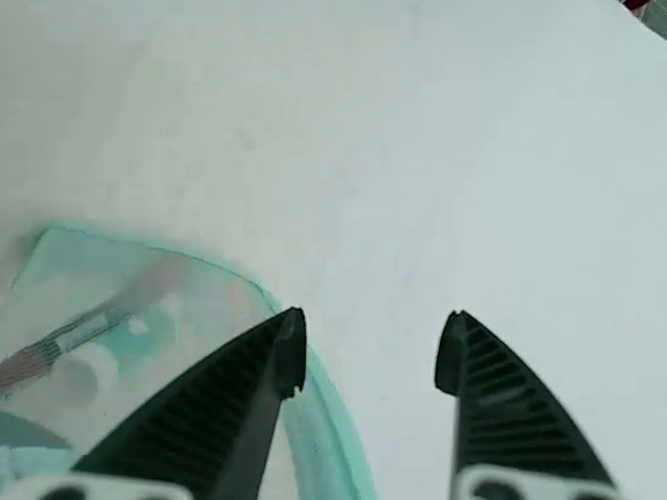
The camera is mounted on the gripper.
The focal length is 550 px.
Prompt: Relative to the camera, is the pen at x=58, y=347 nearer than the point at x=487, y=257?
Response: Yep

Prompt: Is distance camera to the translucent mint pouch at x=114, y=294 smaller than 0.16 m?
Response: Nope

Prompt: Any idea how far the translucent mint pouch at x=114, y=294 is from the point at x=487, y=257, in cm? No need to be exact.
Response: Around 24 cm.

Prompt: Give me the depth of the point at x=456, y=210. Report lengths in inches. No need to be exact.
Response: It's roughly 15 in from the lens.

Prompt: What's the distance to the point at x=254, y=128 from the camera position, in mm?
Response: 338 mm or so.

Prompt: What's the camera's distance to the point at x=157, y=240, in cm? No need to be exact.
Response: The point at x=157, y=240 sits about 31 cm away.

